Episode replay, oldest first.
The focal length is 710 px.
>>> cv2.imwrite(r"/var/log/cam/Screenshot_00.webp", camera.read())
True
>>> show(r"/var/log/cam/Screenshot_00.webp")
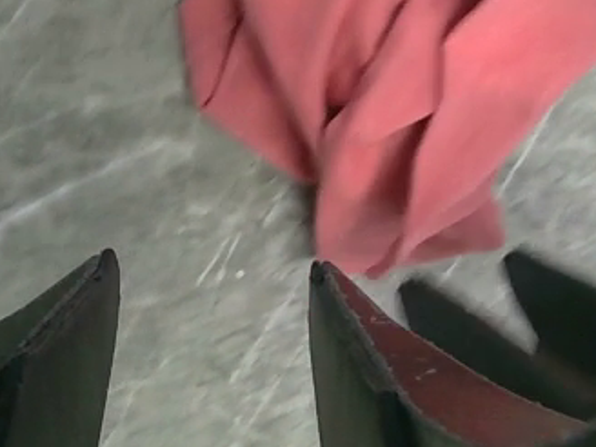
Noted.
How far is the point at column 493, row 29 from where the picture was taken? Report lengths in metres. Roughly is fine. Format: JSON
{"value_m": 0.27}

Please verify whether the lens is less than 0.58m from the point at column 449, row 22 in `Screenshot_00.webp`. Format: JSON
{"value": true}

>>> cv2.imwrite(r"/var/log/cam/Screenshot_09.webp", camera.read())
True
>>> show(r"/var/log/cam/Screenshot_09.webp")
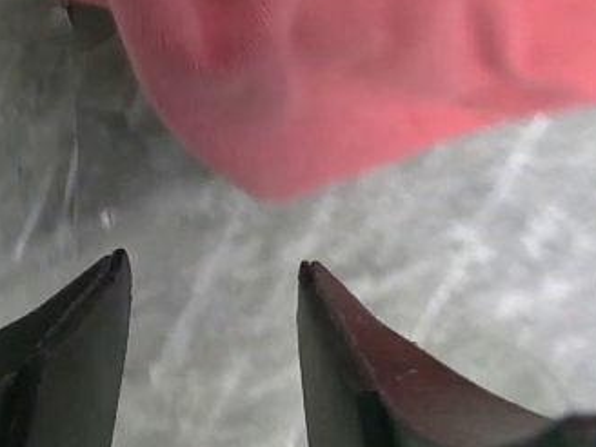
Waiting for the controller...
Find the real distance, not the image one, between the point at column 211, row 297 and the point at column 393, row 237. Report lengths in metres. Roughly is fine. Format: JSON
{"value_m": 0.07}

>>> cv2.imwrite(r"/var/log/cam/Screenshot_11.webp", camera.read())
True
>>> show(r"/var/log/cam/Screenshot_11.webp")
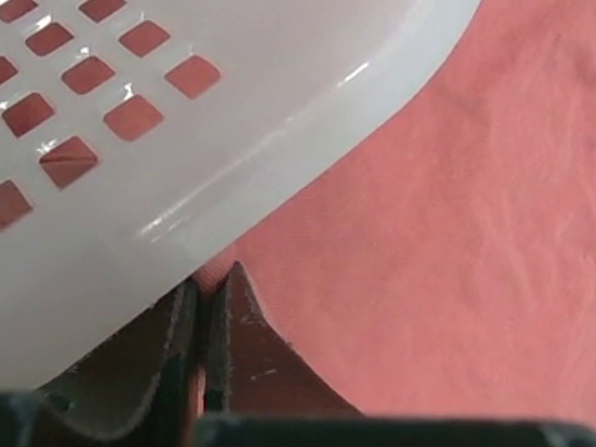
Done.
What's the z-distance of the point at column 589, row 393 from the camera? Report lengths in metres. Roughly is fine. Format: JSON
{"value_m": 0.45}

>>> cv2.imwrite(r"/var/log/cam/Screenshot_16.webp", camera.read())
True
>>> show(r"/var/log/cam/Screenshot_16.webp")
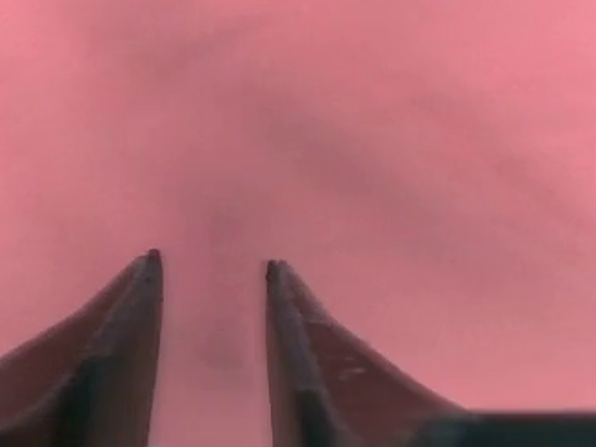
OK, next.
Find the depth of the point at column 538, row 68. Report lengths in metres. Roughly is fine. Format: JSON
{"value_m": 0.21}

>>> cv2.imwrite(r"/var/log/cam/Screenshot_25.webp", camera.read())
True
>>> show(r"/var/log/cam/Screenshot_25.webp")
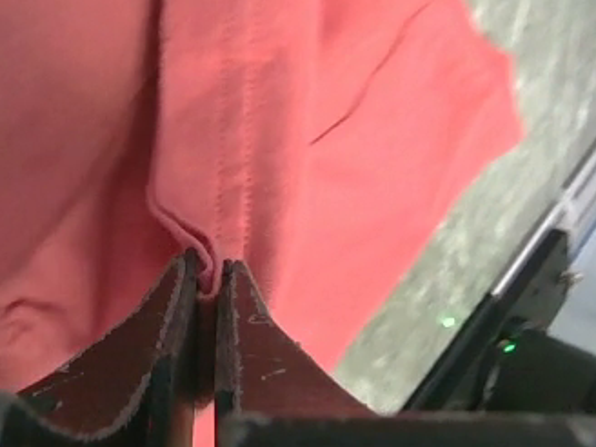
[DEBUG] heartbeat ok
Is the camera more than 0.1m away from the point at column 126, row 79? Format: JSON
{"value": true}

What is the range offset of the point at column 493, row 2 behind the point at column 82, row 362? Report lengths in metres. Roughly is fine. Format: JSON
{"value_m": 0.24}

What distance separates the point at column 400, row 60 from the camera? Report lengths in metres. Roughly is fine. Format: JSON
{"value_m": 0.27}

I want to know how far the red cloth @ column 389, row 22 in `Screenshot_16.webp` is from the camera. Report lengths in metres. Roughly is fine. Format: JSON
{"value_m": 0.19}

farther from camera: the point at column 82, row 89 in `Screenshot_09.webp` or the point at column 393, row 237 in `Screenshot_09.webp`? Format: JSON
{"value": "point at column 393, row 237 in `Screenshot_09.webp`"}

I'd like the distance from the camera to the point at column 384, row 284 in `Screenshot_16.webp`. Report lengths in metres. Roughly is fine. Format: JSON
{"value_m": 0.22}

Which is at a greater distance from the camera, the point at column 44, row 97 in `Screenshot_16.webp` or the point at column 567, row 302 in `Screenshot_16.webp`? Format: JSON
{"value": "point at column 567, row 302 in `Screenshot_16.webp`"}

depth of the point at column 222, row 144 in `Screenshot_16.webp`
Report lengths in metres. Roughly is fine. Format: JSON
{"value_m": 0.19}

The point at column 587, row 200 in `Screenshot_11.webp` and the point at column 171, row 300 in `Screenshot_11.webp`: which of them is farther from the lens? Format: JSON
{"value": "point at column 587, row 200 in `Screenshot_11.webp`"}

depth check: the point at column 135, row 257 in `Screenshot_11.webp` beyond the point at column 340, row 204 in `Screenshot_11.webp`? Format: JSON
{"value": false}

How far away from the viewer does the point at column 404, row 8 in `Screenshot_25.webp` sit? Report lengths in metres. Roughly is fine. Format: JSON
{"value_m": 0.24}

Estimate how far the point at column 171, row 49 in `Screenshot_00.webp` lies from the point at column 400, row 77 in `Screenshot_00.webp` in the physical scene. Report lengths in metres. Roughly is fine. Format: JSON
{"value_m": 0.09}

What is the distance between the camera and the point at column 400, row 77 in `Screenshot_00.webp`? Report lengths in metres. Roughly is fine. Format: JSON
{"value_m": 0.26}

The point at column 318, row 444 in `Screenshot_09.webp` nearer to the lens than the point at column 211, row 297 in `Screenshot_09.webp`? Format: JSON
{"value": true}

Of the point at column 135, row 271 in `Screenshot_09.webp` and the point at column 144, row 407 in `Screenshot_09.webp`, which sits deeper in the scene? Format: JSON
{"value": "point at column 144, row 407 in `Screenshot_09.webp`"}

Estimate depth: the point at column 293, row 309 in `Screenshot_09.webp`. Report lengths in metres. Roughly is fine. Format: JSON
{"value_m": 0.22}

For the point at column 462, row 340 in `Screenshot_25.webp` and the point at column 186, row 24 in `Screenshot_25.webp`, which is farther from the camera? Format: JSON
{"value": "point at column 462, row 340 in `Screenshot_25.webp`"}

